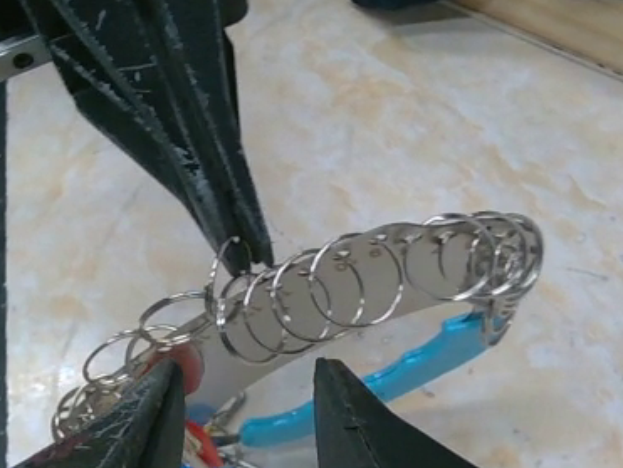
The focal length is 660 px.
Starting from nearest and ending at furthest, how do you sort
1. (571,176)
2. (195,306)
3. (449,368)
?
(449,368) → (195,306) → (571,176)

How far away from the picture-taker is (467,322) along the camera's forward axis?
0.203 metres

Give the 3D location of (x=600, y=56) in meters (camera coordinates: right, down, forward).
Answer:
(0.172, -0.106, 0.412)

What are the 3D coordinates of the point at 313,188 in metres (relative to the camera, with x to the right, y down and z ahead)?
(0.000, -0.024, 0.361)

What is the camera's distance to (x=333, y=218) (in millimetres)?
349

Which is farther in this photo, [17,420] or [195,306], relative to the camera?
[195,306]

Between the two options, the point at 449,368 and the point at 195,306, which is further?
the point at 195,306

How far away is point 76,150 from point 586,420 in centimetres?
29.9

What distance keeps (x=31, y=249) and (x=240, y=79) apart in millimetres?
164

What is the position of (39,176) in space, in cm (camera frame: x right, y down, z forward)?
(-15.2, -3.2, 36.2)

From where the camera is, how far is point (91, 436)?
0.093 metres

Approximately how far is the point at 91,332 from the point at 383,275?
190 millimetres

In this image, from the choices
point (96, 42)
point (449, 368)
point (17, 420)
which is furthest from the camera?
point (17, 420)

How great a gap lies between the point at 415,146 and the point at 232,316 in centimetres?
24.2

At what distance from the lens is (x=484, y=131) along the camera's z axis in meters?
0.388

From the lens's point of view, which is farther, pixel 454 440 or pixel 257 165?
pixel 257 165

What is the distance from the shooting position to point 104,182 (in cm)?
36.1

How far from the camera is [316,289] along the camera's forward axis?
0.163m

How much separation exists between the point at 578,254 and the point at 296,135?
0.164 meters

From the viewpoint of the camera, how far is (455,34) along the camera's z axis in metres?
0.438

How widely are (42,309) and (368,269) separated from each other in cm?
21.0

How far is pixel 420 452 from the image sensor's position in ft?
0.297

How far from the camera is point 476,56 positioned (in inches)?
16.79
